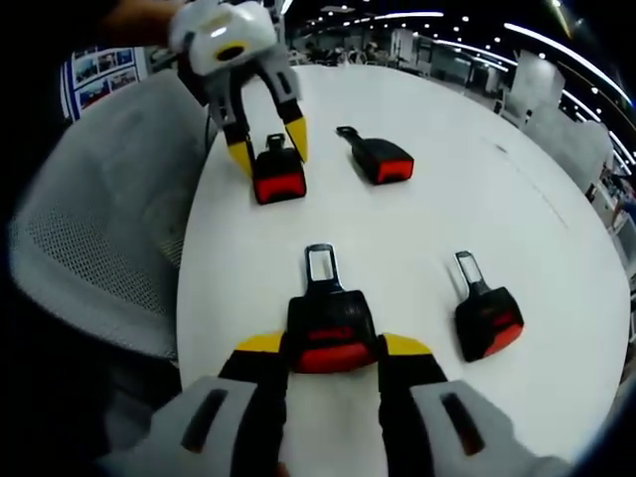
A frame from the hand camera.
Input: How far back from the lens is the spot at pixel <475, 240>?
1) 9.5 cm
2) 30.5 cm
3) 17.0 cm
Output: 3
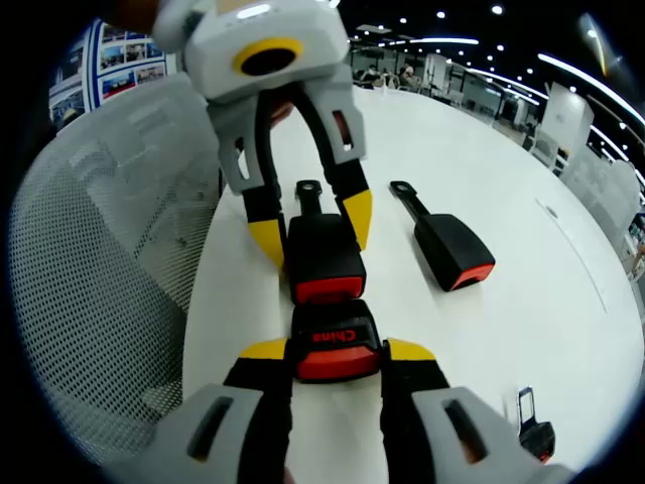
Input: How far back from the lens is the spot at pixel <352, 317>?
1) 6.7 cm
2) 19.5 cm
3) 11.5 cm
Output: 3
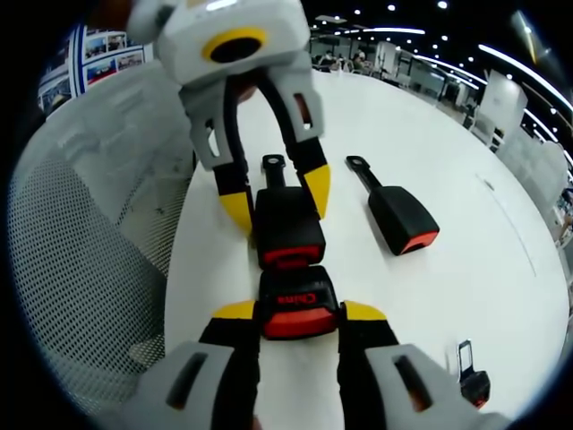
Input: How far back from the lens is the spot at pixel <334, 278>?
1) 26.0 cm
2) 14.3 cm
Output: 2
